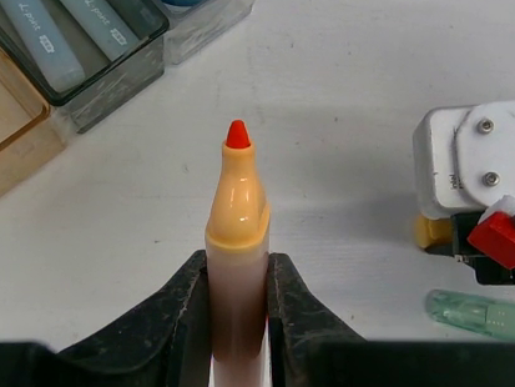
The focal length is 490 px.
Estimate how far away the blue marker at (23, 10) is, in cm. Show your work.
Physical size ≈ 2.2 cm
Opposite edges: (10, 18), (40, 0)
Size in the image = √((40 − 10)² + (18 − 0)²) = 35 px
Distance = focal length × physical size ÷ size in the image = 490 × 2.2 ÷ 35 = 30.8 cm
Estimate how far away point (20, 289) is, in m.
0.30
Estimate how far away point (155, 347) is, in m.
0.08
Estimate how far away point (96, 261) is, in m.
0.31
